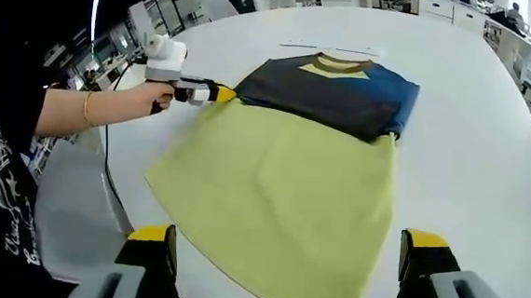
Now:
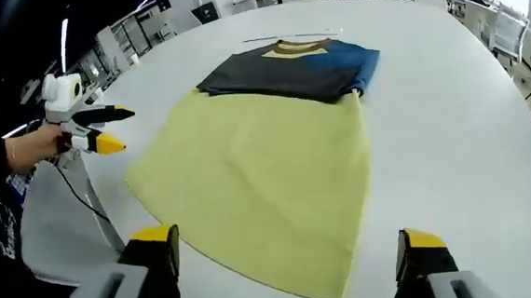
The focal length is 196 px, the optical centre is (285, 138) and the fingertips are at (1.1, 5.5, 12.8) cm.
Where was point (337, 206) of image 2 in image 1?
[355, 248]
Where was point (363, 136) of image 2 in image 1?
[391, 183]
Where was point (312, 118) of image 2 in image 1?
[344, 154]
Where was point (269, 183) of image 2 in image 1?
[293, 215]
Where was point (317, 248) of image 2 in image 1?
[328, 282]
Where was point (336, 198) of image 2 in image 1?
[355, 241]
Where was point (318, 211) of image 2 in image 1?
[336, 250]
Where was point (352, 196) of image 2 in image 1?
[370, 241]
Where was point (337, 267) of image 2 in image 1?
out of view
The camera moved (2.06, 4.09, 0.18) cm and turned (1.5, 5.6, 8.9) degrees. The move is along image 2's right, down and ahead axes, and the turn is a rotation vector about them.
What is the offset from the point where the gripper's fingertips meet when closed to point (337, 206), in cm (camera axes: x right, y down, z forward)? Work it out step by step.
Match in image 1: (355, 248)
Lens distortion: too large to triangulate
Depth by eye ≈ 15.8 cm
Right of the camera ≈ 4.5 cm
Down from the camera ≈ 5.9 cm
From the fingertips = (right, down, depth) - fingertips = (4.5, 5.9, 15.8) - (1.1, 5.5, 12.8) = (3.4, 0.4, 3.0) cm
Is that point where the fingertips would close? no
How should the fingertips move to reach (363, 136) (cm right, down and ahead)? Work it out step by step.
Match in image 1: (391, 183)
Lens distortion: too large to triangulate
Depth by eye ≈ 19.8 cm
Right of the camera ≈ 8.3 cm
Down from the camera ≈ -0.2 cm
From the fingertips = (right, down, depth) - fingertips = (8.3, -0.2, 19.8) - (1.1, 5.5, 12.8) = (7.2, -5.7, 7.0) cm
Is that point where the fingertips would close? no
